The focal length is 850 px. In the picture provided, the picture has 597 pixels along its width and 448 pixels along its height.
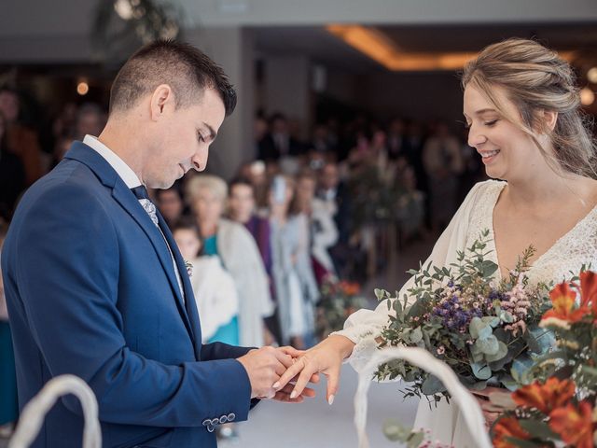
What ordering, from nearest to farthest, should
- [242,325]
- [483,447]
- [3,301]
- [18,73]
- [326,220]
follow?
[483,447] → [3,301] → [242,325] → [326,220] → [18,73]

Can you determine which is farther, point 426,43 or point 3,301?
point 426,43

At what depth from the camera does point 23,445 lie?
104 cm

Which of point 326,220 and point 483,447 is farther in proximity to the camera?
point 326,220

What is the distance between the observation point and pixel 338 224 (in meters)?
8.34

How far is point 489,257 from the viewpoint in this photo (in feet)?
6.86

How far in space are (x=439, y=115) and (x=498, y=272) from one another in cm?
1732

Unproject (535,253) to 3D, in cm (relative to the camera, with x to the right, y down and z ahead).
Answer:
(57, 7, 205)

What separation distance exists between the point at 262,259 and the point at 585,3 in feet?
14.8

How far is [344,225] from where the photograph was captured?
8359 mm

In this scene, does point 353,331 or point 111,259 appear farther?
point 353,331

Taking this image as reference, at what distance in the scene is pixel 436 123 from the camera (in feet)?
47.2

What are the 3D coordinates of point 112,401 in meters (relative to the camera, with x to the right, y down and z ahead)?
(-0.33, 0.31, 1.51)

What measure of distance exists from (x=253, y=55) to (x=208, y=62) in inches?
306

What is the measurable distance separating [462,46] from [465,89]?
13150 millimetres

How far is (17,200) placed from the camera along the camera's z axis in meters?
5.96

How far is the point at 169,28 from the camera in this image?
22.0 ft

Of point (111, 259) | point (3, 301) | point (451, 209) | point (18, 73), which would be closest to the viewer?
point (111, 259)

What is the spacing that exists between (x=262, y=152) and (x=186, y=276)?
28.9 ft

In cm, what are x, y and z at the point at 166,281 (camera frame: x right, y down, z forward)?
(-26, 11, 167)

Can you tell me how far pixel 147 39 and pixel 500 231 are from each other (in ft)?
16.4

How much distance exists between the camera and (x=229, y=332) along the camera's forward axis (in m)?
4.94

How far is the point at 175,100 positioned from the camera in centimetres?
174
